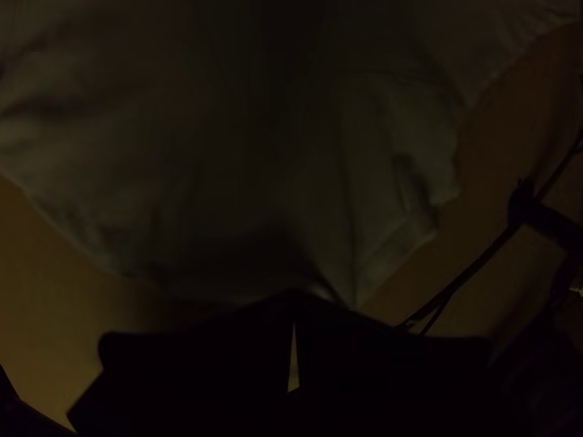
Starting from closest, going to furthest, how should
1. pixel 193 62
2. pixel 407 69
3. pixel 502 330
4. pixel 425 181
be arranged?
pixel 193 62 → pixel 407 69 → pixel 425 181 → pixel 502 330

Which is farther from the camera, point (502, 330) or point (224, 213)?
point (502, 330)

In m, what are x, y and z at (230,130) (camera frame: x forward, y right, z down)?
(0.125, -0.029, -0.041)

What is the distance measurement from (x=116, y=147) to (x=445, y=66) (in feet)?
0.63

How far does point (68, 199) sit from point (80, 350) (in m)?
0.13

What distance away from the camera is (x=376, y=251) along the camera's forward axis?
17.7 cm

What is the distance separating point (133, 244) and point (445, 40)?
0.22m

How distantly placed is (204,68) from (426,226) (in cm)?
16.5

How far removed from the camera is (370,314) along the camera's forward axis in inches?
8.15

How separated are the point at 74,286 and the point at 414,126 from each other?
0.23m

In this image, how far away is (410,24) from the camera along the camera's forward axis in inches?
4.73

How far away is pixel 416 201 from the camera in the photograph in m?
0.17

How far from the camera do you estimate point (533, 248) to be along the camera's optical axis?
262 millimetres

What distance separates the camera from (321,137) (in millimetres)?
138

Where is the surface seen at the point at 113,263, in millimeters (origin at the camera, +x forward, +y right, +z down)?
(134, -100, 25)

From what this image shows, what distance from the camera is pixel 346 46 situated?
0.12 metres

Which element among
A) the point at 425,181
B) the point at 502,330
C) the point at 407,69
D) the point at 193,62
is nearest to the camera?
the point at 193,62

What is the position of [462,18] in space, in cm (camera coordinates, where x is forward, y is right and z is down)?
(12.2, 11.3, -13.4)

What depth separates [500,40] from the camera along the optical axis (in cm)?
13.4

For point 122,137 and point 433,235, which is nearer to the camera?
point 122,137

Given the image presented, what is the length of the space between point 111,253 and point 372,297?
0.18 m

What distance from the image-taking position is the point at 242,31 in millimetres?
106

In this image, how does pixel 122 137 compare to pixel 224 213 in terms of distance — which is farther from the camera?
pixel 224 213
